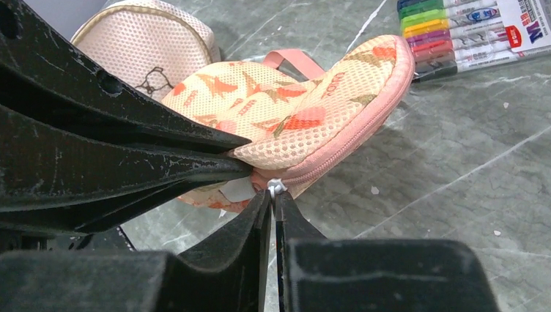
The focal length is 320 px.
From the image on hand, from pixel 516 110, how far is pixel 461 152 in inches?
2.18

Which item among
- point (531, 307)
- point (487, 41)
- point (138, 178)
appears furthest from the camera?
point (487, 41)

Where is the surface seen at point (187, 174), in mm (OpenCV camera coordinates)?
(-34, 7, 125)

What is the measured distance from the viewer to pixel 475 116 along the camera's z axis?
0.268m

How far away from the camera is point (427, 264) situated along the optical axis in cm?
3.2

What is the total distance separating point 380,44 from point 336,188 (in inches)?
6.10

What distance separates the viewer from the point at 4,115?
0.065 m

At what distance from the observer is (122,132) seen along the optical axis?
4.18 inches

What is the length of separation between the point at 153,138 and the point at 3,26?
0.173 feet

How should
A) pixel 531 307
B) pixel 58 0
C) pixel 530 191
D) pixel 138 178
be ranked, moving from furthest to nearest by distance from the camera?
pixel 58 0 > pixel 530 191 > pixel 531 307 > pixel 138 178

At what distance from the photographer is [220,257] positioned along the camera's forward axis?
7.2 centimetres

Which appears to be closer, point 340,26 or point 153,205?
point 153,205

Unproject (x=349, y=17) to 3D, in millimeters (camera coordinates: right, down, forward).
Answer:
(85, -157, 358)

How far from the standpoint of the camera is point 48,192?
0.075m

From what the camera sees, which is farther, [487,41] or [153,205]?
[487,41]

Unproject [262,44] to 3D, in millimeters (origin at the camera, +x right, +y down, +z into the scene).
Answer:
(-16, -141, 403)

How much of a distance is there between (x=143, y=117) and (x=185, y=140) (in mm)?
20

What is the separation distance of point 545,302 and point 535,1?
0.795 ft

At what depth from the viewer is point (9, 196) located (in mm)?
64

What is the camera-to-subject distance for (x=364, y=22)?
1.141ft

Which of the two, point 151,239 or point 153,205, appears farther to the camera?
point 151,239

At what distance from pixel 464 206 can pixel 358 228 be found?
8.8 cm

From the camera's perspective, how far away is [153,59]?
1.197 feet
